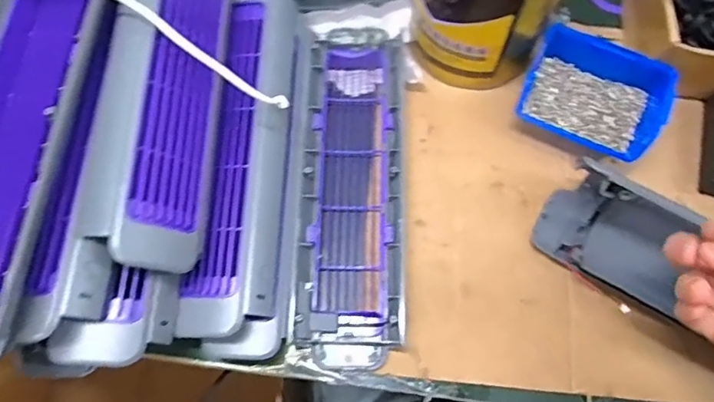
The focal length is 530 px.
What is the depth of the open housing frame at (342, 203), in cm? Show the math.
Opposite edges: (348, 43), (348, 370)
True size ≈ 26.9 cm
Size in the image = 370 − 43 = 327 px
Distance = focal length × true size / size in the image = 530 × 26.9 / 327 = 43.6 cm
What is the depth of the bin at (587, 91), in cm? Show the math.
Opposite edges: (529, 67), (668, 120)
True size ≈ 12.5 cm
Size in the image = √((668 − 529)² + (120 − 67)²) = 149 px
Distance = focal length × true size / size in the image = 530 × 12.5 / 149 = 44.5 cm
